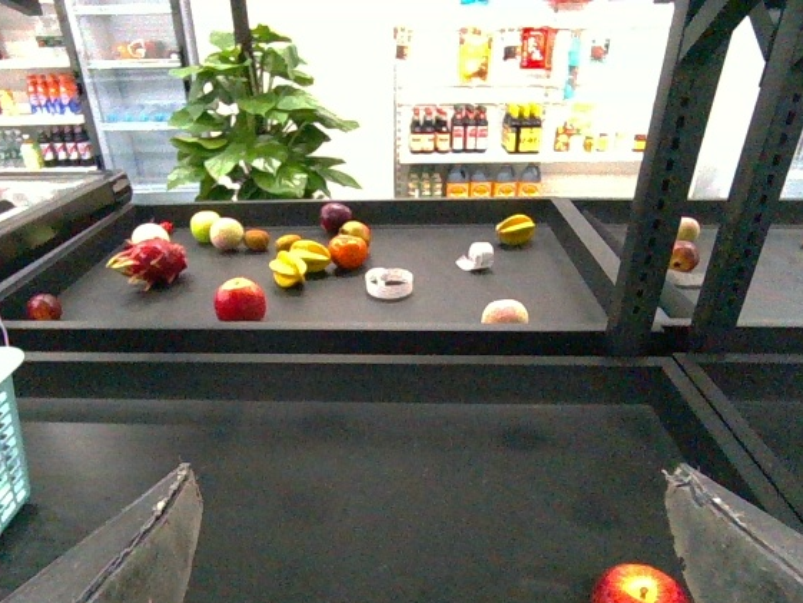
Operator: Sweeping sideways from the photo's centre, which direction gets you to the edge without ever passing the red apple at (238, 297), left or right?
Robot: right
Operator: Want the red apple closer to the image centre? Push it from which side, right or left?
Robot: left
